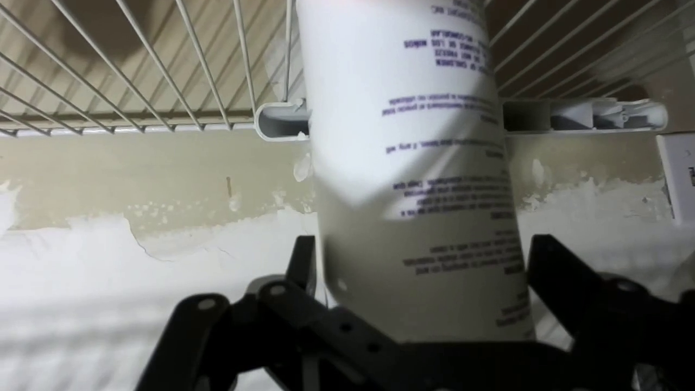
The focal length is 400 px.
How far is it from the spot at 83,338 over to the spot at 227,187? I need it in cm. 18.4 centimetres
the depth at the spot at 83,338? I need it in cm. 35.7 centimetres
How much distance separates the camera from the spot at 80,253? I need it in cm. 36.6 centimetres
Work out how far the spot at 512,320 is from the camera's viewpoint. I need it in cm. 13.5 centimetres
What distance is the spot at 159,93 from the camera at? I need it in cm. 29.7 centimetres
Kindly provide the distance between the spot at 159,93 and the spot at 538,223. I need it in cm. 39.6 centimetres
